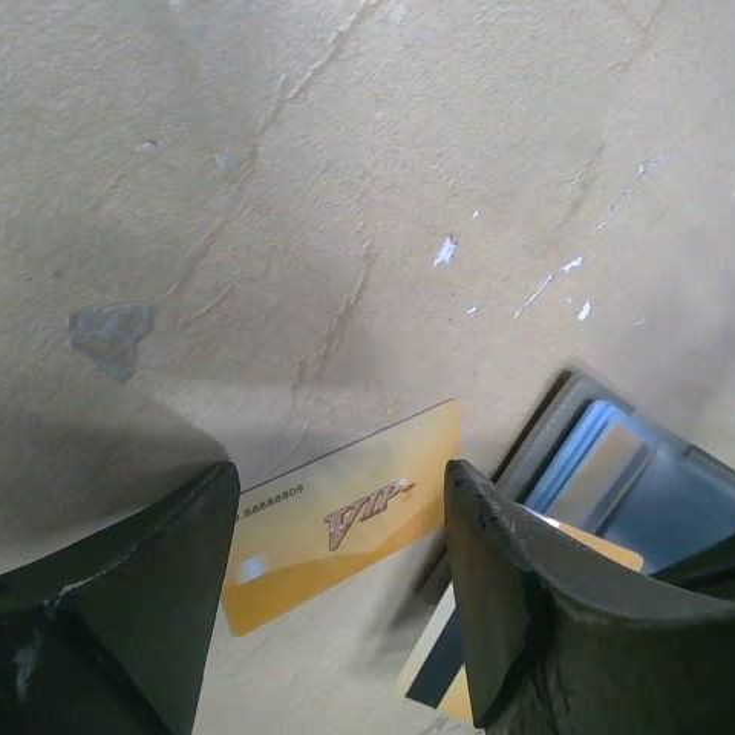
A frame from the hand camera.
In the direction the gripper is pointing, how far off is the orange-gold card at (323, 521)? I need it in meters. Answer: I'd say 0.006 m.
